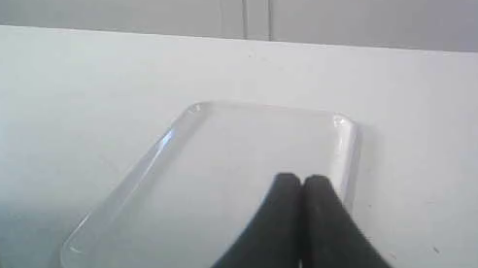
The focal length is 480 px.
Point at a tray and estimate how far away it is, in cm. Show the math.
Position in the image: (217, 192)
Opposite edges: (61, 265), (343, 117)
Span in pixels = sqrt((343 - 61)^2 + (265 - 117)^2) = 318 px
True span: about 29.9 cm
Depth = focal length * true span / span in pixels = 480 * 29.9 / 318 = 45.1 cm
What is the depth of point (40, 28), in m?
0.83
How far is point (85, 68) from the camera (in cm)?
67.5
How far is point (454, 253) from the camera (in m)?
0.36
